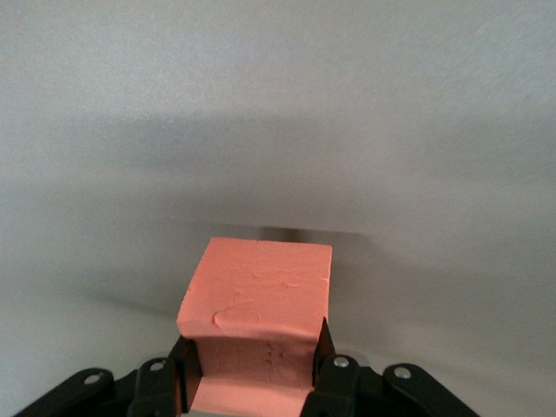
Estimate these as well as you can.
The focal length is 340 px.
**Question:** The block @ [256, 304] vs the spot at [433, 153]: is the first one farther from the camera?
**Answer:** no

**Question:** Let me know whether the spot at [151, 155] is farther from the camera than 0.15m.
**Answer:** yes

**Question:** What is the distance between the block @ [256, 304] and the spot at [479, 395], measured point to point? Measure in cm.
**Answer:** They're about 17.9cm apart.

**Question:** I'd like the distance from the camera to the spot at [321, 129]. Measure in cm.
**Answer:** Estimated at 18.6cm.

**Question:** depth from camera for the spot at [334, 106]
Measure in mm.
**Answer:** 180mm or so.

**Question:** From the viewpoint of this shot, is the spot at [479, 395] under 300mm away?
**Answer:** yes

